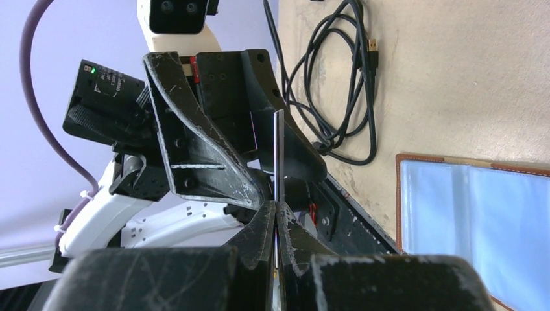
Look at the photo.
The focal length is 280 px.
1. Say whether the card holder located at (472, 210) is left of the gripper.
no
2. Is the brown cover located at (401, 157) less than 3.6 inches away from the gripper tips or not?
no
